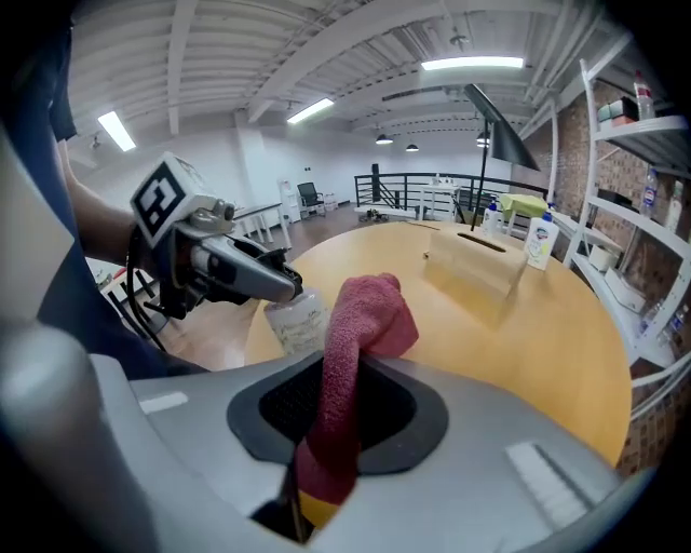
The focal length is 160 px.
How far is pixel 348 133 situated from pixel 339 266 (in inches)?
231.29

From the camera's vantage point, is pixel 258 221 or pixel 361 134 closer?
pixel 258 221

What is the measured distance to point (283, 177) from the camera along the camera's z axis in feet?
11.94

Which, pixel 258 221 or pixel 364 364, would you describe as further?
pixel 258 221

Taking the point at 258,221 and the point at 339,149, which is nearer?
the point at 258,221

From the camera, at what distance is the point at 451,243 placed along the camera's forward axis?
0.36 metres

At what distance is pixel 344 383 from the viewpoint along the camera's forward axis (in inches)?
3.10

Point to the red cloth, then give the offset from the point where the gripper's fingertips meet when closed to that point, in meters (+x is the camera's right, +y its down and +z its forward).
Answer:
(361, 319), offset (0.019, -0.023, -0.007)

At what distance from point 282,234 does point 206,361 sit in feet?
8.95

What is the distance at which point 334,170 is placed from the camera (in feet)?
14.73

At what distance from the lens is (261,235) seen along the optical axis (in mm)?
3165

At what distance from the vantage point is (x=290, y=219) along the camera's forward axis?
4.10m

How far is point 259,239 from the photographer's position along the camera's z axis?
10.680 ft

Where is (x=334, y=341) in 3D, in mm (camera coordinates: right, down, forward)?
(-5, 43, 94)

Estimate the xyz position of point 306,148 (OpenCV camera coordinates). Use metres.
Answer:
(-0.984, -3.314, 3.746)

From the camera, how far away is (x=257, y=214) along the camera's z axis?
205.0cm

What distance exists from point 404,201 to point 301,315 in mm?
3957

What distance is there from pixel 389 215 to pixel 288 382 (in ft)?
12.66
